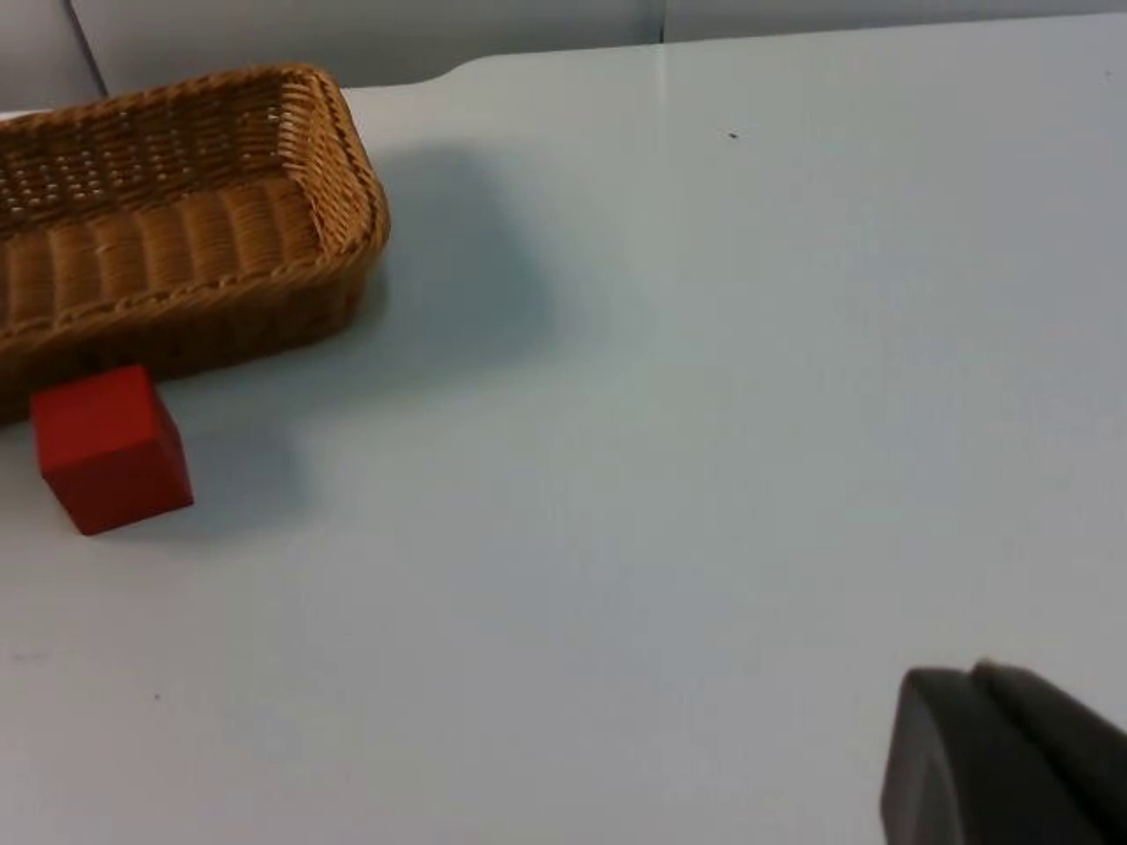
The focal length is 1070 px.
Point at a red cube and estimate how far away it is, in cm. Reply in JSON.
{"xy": [108, 439], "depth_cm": 46.0}
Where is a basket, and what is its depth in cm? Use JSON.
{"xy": [194, 227], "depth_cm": 63.2}
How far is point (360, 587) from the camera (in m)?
0.464
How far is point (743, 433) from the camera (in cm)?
51.0
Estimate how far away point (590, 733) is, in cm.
41.5
